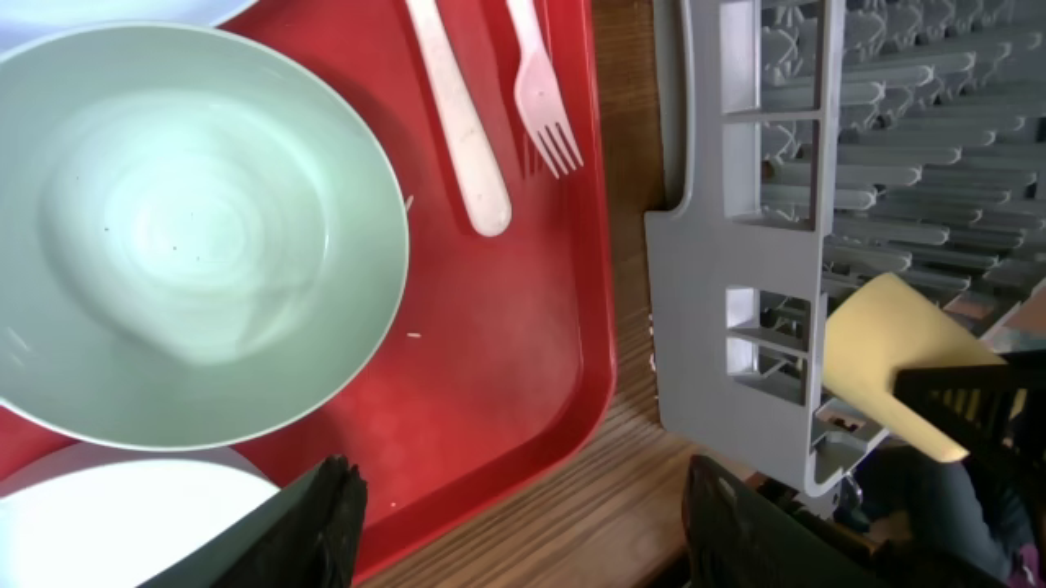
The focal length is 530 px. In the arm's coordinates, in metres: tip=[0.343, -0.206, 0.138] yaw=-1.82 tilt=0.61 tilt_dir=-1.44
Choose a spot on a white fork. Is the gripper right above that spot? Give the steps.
White fork: pixel (540, 98)
Spot straight below the gripper: (346, 322)
Offset right in the picture: about 0.100 m
Offset up in the picture: about 0.085 m
Picture right, in the arm's axes = (cos(yaw), sin(yaw)) = (cos(-1.82), sin(-1.82)) = (-0.247, -0.969)
Picture up, in the arm's axes = (-sin(yaw), cos(yaw)) = (0.969, -0.247)
Move = offset right * picture right + offset up * picture up = 0.100 * (-0.247, -0.969) + 0.085 * (0.969, -0.247) = (0.058, -0.118) m
Goal = tip + move = (0.343, -0.206) + (0.058, -0.118) = (0.401, -0.324) m
Distance to move = sqrt(0.058^2 + (-0.118)^2) = 0.131 m
Lined up (within 0.02 m)? 0.131 >= 0.02, so no
